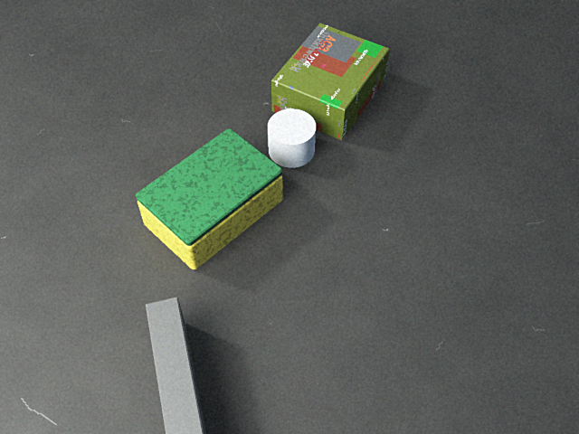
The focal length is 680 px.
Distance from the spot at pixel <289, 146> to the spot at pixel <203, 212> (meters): 0.092
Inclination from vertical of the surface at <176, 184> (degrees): 90
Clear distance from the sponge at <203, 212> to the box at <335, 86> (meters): 0.060
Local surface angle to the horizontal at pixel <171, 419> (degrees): 0
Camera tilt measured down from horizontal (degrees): 55
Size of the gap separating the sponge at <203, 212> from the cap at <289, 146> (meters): 0.021
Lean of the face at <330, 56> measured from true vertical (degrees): 90
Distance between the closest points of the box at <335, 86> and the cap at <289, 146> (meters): 0.010
